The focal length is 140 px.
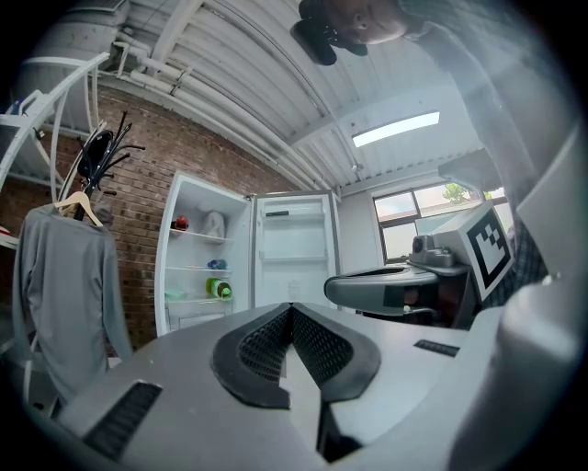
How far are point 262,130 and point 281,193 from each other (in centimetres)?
110.4

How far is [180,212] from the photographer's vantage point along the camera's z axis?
0.810 metres

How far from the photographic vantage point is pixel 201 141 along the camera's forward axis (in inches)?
45.21

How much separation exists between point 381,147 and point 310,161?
1.322m

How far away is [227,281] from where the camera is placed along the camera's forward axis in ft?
2.862

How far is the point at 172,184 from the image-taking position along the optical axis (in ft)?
1.675

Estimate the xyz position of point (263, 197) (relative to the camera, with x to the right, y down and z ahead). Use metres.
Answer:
(-0.174, -0.226, 0.821)

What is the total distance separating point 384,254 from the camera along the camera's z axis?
271.7 cm

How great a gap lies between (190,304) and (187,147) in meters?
1.380

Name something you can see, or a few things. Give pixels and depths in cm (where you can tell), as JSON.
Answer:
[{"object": "white bag", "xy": [214, 224], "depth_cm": 89.2}, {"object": "green bottle", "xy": [220, 288], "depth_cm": 73.1}, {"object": "white fridge", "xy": [204, 257], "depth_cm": 95.1}, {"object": "pale flat dish", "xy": [176, 296], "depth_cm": 64.8}, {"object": "grey garment", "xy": [64, 276]}]

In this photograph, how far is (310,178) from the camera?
2447 mm

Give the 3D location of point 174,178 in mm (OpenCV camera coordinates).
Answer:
(-562, -265, 518)

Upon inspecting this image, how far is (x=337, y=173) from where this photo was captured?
2729mm

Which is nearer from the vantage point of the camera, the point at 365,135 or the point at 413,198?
the point at 365,135

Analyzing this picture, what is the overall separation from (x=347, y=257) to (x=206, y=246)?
9.374 feet

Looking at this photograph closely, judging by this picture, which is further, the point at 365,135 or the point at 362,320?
the point at 365,135

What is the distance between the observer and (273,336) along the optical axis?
0.253ft

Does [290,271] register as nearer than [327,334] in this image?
No
